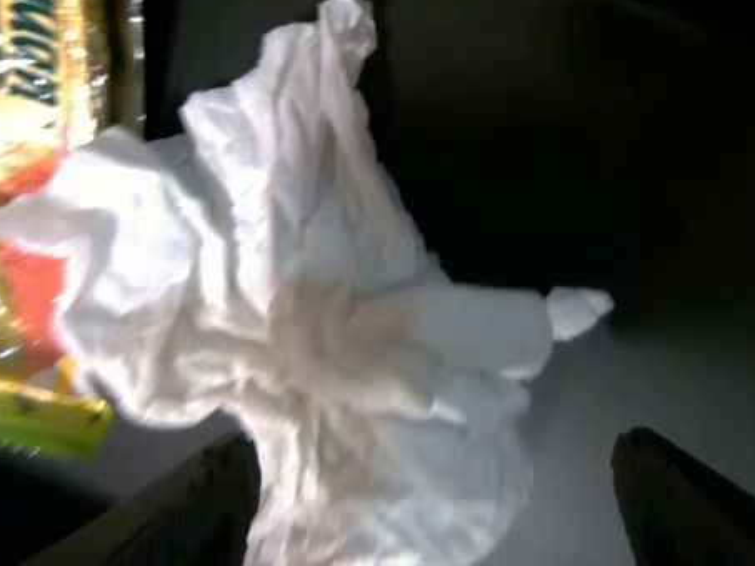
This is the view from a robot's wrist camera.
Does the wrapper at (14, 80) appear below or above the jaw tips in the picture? Above
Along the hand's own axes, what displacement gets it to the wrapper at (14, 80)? Left 83 mm / up 59 mm / forward 42 mm
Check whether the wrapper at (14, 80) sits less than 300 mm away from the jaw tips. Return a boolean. True
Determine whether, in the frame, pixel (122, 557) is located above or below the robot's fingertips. Below
